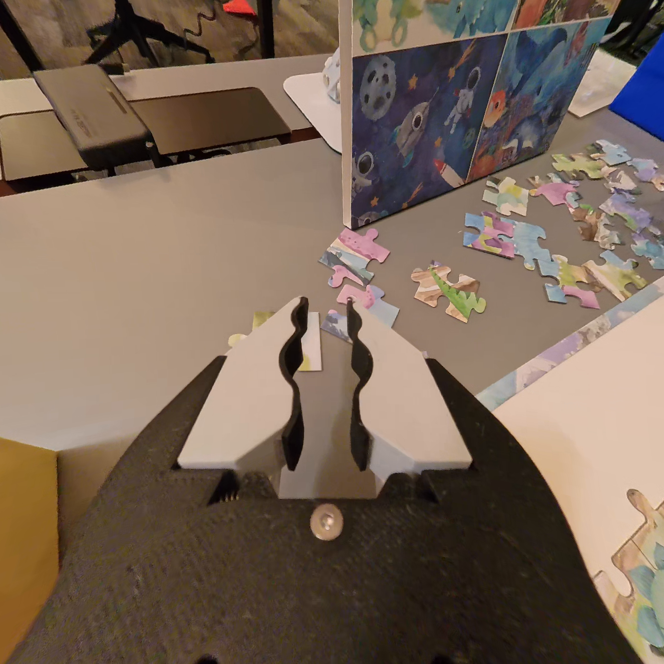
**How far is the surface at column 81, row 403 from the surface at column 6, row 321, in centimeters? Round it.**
8 centimeters.

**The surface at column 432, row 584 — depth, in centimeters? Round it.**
4 centimeters.

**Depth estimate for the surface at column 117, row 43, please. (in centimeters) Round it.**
140 centimeters.

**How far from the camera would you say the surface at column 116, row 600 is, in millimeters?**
41 millimeters.

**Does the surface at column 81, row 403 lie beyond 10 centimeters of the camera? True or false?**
True.

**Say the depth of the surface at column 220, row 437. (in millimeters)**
69 millimeters.

